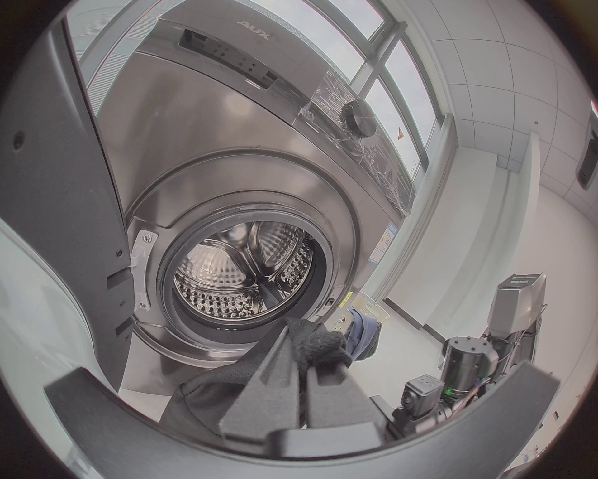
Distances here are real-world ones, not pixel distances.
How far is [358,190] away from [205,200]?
0.232 meters

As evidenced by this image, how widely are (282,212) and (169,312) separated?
0.765ft

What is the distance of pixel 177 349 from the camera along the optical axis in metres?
0.228

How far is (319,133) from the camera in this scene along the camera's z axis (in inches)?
7.29

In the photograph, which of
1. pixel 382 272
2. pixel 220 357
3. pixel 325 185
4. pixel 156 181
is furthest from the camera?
pixel 382 272

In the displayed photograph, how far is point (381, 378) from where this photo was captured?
0.728 metres

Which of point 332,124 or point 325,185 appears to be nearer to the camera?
point 332,124

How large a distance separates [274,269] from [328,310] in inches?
12.23

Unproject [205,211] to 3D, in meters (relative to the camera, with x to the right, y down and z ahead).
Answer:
(-0.111, -0.033, 0.174)

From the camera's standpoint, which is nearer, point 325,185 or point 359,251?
point 325,185

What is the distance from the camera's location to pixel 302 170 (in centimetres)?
20.8

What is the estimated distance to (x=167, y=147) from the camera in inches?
4.80

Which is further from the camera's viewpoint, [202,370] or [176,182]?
[202,370]

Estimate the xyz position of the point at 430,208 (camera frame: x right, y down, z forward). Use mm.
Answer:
(1711, -399, 1731)

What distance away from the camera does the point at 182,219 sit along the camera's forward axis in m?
0.165

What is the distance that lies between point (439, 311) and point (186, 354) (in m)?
2.742

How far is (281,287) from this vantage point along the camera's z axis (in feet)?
1.958

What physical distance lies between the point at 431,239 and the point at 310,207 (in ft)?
8.006

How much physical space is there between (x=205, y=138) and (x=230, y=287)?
1.734 feet

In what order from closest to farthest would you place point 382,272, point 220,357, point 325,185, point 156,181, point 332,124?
point 156,181 < point 332,124 < point 325,185 < point 220,357 < point 382,272

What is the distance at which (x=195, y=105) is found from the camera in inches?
4.53

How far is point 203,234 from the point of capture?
179mm

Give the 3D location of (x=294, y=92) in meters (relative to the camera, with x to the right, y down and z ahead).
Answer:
(-0.005, -0.167, 0.145)
